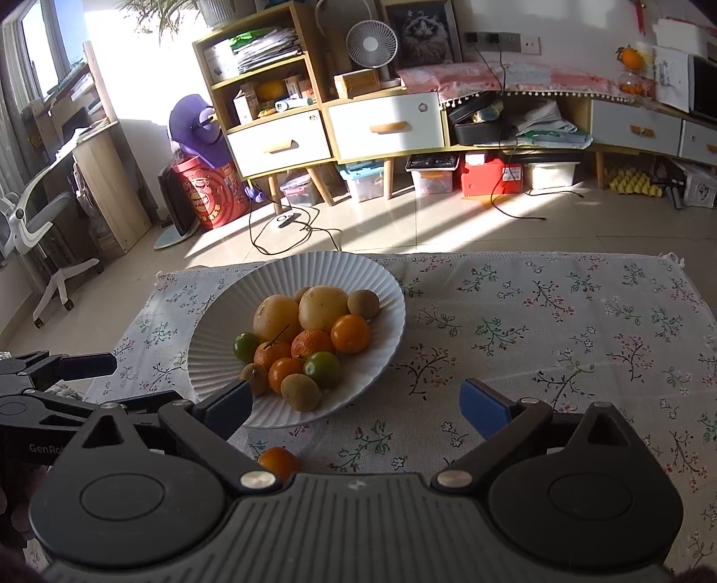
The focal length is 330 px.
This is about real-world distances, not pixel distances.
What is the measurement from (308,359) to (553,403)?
0.616 ft

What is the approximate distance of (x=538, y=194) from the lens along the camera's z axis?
3.270 ft

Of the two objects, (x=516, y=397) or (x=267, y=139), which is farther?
(x=267, y=139)

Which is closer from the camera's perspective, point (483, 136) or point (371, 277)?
point (371, 277)

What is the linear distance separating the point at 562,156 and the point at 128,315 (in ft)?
5.38

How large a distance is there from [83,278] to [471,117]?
6.583 feet

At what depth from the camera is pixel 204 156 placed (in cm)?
108.6

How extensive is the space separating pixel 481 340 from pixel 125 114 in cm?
186.3

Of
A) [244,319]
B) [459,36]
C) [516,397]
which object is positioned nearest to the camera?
[516,397]

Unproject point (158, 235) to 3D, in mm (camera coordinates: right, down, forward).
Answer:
(-1016, -357, 1483)

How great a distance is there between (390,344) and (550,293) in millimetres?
178

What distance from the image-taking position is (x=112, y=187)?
1.33 m

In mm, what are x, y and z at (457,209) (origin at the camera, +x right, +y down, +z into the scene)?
(331, -311, 1021)

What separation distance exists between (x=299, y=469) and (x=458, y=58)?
1.29 m

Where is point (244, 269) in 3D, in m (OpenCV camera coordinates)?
(-0.145, -0.047, 0.422)

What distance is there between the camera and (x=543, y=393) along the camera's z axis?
220mm

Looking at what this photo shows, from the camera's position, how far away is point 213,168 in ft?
3.74

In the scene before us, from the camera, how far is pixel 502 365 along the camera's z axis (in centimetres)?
24.7

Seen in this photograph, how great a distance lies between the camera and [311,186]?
1.18m

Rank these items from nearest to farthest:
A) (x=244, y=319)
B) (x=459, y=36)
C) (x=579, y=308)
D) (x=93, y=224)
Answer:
(x=579, y=308) < (x=244, y=319) < (x=459, y=36) < (x=93, y=224)

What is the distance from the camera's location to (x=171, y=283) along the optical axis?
445mm

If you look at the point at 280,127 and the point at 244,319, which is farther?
the point at 280,127

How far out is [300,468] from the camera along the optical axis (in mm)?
222
